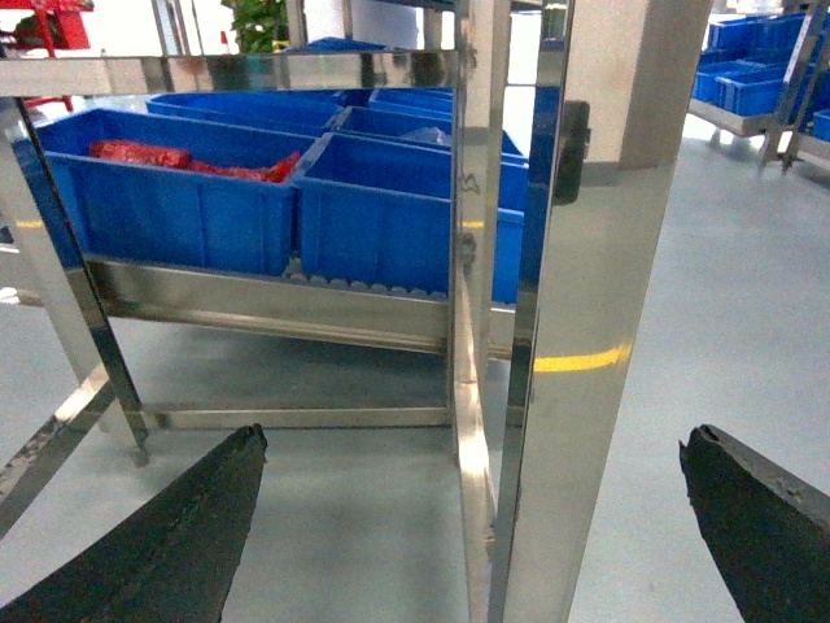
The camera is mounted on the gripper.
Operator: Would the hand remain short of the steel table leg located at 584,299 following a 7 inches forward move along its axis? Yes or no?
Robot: No
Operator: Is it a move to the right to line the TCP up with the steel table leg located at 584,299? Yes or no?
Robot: Yes
